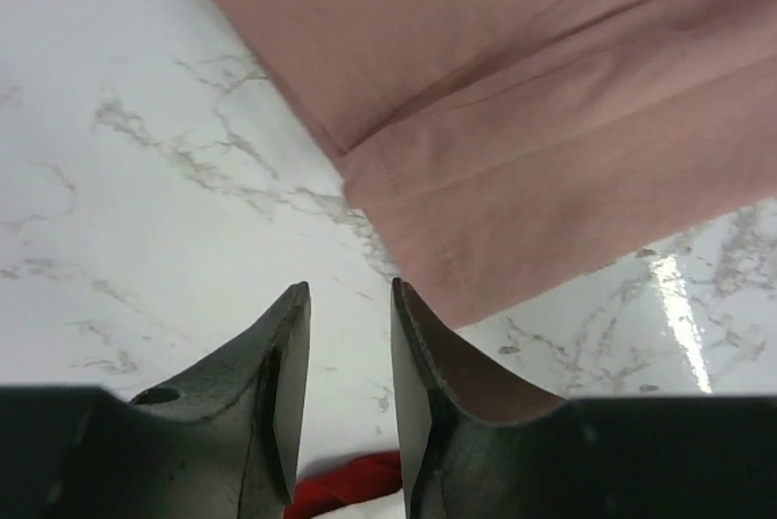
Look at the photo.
For alignment with the cloth near 532,82, what lateral step should the arm take?
(A) 63 millimetres left
(B) 63 millimetres right
B
Along the gripper's pointing direction, how far is the fingertip plane from the cloth near 532,82?
(A) 71 millimetres
(B) 125 millimetres
A
